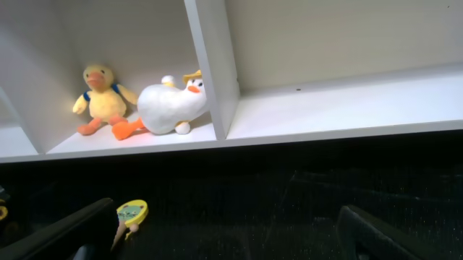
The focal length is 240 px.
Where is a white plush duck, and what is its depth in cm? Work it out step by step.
Pixel: (170, 107)
Edges: (153, 84), (162, 132)
Size in pixels = √((162 - 153)² + (132 - 84)²) = 49 px
Physical size ≈ 7.4 cm
Depth = focal length · physical size / size in pixels = 240 · 7.4 / 49 = 36.2 cm
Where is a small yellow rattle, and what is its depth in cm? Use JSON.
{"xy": [130, 214], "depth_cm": 33.4}
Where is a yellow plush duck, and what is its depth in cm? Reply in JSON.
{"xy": [103, 97], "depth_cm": 43.9}
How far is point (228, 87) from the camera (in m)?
0.376
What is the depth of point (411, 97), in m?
0.339
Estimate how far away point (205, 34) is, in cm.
28.8
